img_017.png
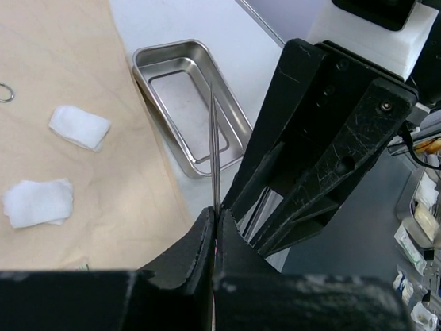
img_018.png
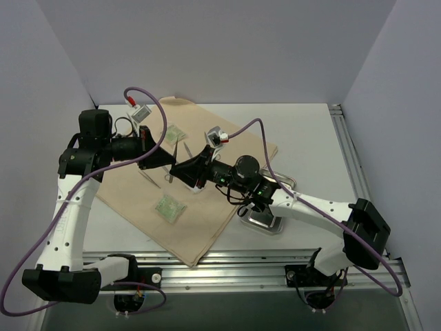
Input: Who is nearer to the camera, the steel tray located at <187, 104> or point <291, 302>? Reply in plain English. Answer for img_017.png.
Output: Looking at the steel tray located at <187, 104> and point <291, 302>, what sits nearer the lens is point <291, 302>.
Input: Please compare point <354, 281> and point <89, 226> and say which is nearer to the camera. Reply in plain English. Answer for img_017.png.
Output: Between point <354, 281> and point <89, 226>, the one that comes first in depth is point <354, 281>.
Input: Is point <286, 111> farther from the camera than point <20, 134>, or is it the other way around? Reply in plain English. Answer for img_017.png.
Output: Out of point <286, 111> and point <20, 134>, the one further from the camera is point <20, 134>.
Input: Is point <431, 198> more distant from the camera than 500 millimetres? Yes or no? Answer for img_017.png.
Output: Yes
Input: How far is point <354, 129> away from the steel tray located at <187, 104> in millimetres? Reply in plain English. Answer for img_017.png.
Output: distance from point <354, 129> to the steel tray located at <187, 104> is roughly 455 millimetres
